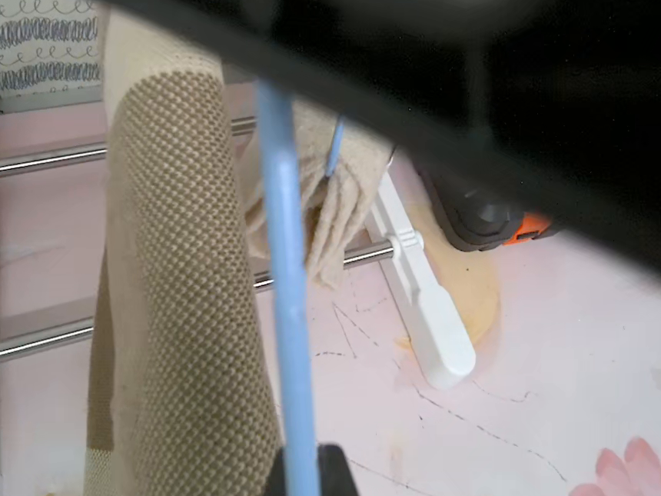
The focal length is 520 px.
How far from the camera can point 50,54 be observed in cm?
50.1

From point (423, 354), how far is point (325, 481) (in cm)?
38.7

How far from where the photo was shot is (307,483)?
0.073m

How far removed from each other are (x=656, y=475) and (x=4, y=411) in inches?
21.00

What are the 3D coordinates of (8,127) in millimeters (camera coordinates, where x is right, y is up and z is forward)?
(-325, 115, 500)

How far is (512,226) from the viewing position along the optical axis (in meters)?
0.490

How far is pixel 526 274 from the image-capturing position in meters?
0.540

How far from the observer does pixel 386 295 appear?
500 mm

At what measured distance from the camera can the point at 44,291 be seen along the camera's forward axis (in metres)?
0.442

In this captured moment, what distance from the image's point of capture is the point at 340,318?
0.481m

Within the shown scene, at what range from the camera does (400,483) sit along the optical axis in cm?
43.1

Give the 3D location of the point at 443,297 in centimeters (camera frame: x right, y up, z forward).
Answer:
(9.6, -3.7, 45.9)

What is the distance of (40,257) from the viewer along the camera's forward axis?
1.486 feet

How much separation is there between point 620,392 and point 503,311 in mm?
120

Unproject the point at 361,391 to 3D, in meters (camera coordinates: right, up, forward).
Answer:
(0.025, -0.110, 0.456)

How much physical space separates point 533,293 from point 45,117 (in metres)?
0.525

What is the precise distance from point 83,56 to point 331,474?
549 mm

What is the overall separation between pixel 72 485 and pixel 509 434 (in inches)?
13.68
